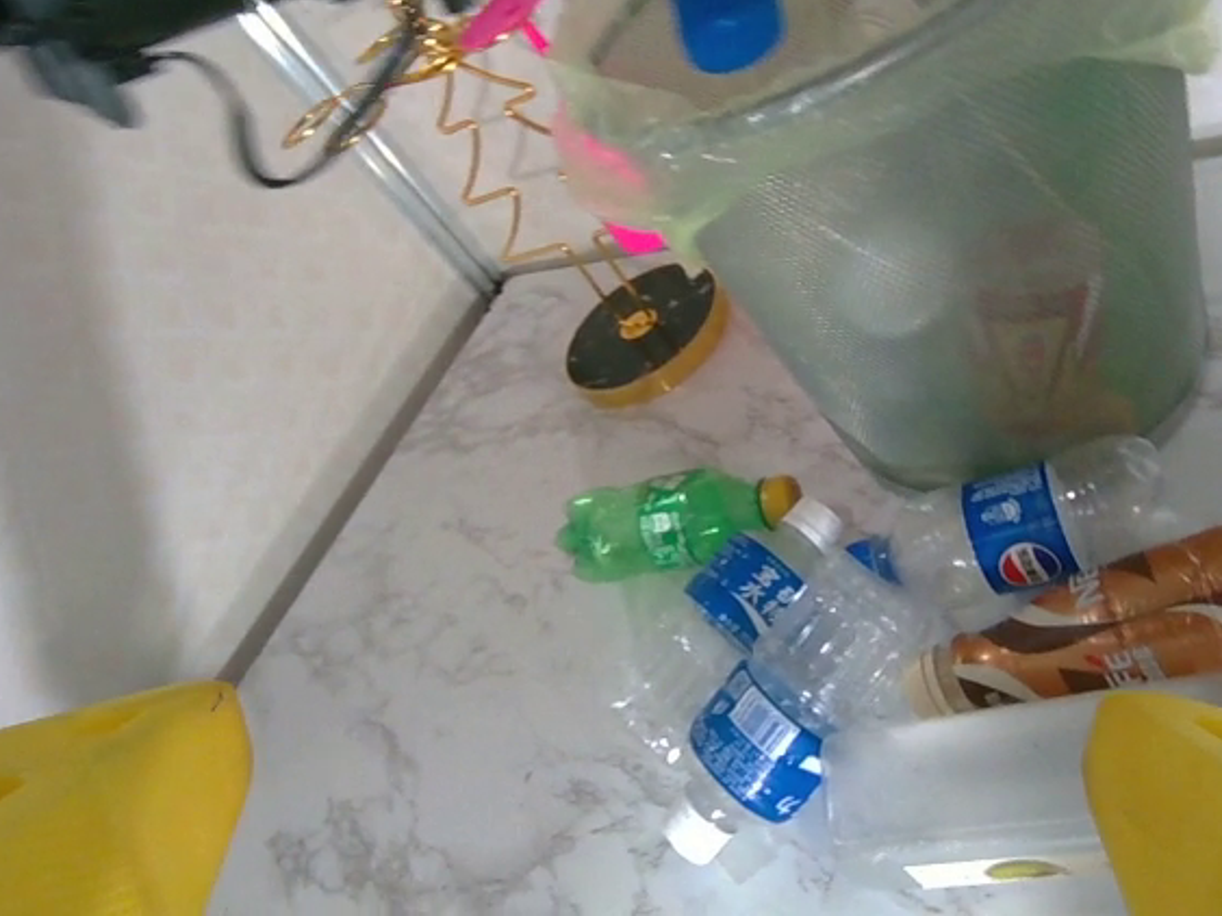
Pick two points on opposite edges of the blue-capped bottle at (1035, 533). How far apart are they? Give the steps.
Actual size ≈ 12.2 cm
Edge pixels: (899, 576), (1158, 495)
Apparent size = √((1158 − 899)² + (576 − 495)²) = 271 px
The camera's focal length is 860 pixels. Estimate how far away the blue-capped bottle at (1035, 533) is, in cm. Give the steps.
Distance from the camera = focal length × actual size ÷ apparent size = 860 × 12.2 ÷ 271 = 38.7 cm
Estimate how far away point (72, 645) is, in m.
0.702
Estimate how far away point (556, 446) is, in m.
0.724
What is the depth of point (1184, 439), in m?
0.437
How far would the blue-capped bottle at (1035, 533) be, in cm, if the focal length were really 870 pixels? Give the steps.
Distance from the camera = focal length × actual size ÷ apparent size = 870 × 12.2 ÷ 271 = 39.2 cm
